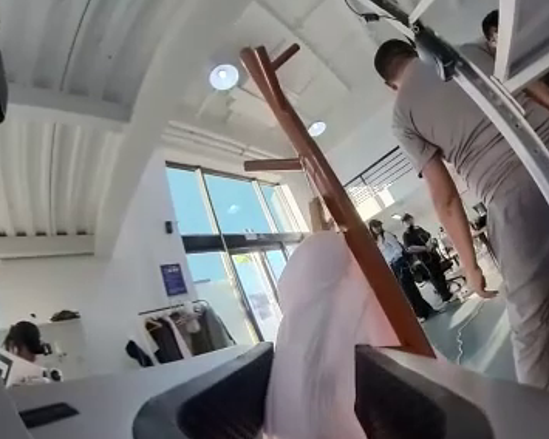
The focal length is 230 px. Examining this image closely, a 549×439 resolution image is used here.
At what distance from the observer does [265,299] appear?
4.457 metres

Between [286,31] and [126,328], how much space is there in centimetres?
563.3

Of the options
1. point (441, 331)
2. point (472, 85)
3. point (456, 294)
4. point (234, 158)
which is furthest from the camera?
point (234, 158)

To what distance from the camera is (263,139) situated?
5.584 m

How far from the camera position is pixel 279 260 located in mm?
5231

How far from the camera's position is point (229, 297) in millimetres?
3963

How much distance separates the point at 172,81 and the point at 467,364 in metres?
2.844

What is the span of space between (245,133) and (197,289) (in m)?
3.530

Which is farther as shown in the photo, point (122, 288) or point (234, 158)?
point (234, 158)

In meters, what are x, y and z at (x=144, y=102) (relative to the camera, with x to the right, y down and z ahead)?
(-0.875, -0.764, 1.406)

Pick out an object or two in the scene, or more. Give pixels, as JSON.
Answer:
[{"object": "person", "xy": [497, 198]}, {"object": "pink cloth", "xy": [319, 353]}]

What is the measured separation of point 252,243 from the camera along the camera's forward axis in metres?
4.851

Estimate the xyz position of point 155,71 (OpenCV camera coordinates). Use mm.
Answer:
(-749, -892, 1260)

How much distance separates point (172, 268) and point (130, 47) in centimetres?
280.8

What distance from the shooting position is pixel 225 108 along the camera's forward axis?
4647 mm

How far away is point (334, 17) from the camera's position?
3984 millimetres

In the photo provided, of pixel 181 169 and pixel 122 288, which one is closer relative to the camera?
pixel 122 288

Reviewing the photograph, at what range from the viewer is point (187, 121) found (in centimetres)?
436.4
